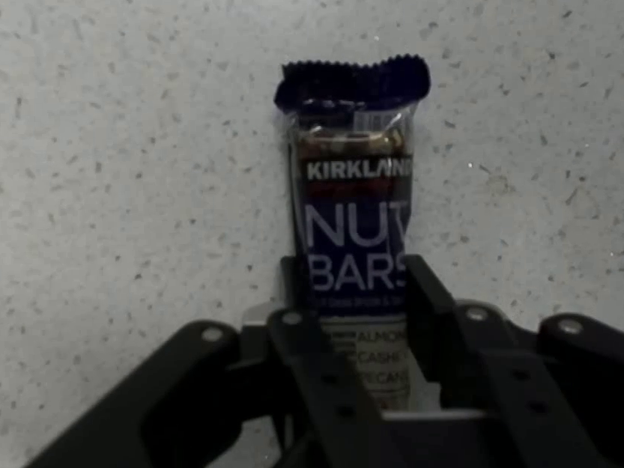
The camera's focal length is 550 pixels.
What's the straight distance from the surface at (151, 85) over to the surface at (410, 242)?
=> 9.4 centimeters
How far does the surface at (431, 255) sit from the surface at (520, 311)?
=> 3.5 centimeters
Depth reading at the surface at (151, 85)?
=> 16.1 centimeters
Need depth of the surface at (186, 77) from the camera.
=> 16.3 centimeters
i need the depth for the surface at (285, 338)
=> 11.7 centimeters
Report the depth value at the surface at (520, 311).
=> 18.7 centimeters
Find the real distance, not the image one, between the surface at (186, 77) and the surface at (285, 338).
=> 8.9 centimeters
